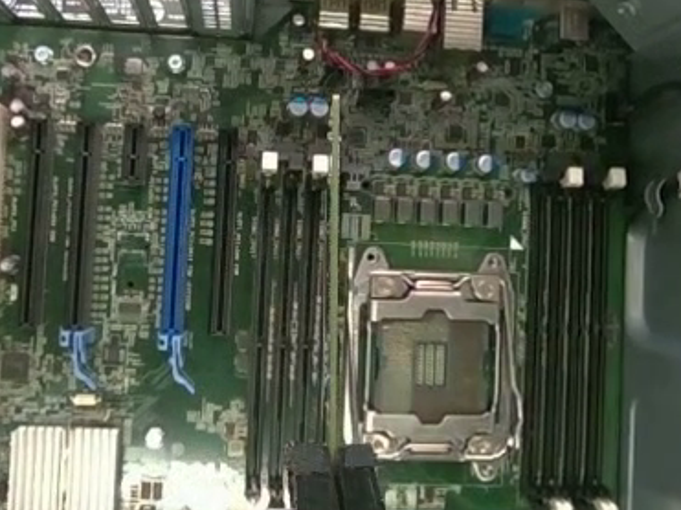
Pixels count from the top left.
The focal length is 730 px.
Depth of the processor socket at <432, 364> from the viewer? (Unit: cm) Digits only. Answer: 33.2
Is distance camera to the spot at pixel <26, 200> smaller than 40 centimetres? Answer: Yes
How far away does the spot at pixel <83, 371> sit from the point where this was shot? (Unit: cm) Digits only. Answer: 30.2
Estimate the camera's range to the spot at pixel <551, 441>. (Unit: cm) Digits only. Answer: 33.9
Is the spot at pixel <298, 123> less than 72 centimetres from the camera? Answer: Yes
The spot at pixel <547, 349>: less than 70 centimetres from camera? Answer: Yes
